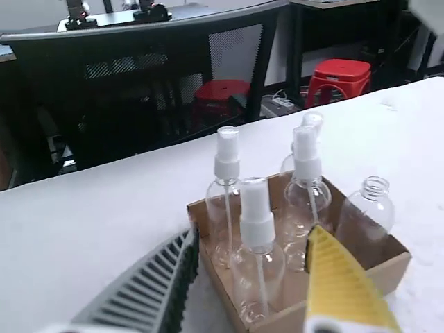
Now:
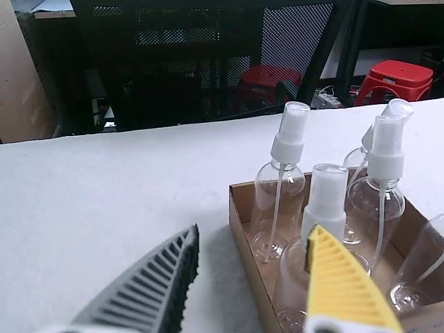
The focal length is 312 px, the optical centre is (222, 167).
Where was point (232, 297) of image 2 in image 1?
[202, 306]
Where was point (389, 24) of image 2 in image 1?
[325, 26]
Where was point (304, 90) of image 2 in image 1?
[251, 102]
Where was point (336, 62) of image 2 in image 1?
[283, 67]
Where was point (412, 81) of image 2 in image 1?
[353, 76]
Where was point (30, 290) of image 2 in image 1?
out of view
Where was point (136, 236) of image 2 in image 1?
[107, 267]
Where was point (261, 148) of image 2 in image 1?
hidden
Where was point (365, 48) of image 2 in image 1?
[307, 51]
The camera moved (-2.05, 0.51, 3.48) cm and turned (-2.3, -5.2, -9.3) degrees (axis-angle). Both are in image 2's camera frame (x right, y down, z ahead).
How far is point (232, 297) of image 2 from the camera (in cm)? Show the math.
In image 1: (202, 306)
Lens distortion: small
With the camera's turn undone = (202, 306) rotated by (2.3, 5.2, 9.3) degrees = (210, 288)
Disparity in x = 210 − 232 = -22 px
Pixels from centre = 210 − 222 = -12 px
Depth = (focal length × move right − pixels from centre × move ahead) / disparity = (312 × (-2.05) − (-12) × 3.48) / (-22) = (-639.6 − (-41.76)) / (-22) = -597.84 / (-22) = 27.2 cm
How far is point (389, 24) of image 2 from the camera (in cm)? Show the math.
In image 1: (325, 26)
Lens distortion: small
With the camera's turn undone = (325, 26) rotated by (2.3, 5.2, 9.3) degrees = (384, 27)
Disparity in x = 384 − 389 = -5 px, too small to triangulate
Depth ≈ 205.1 cm
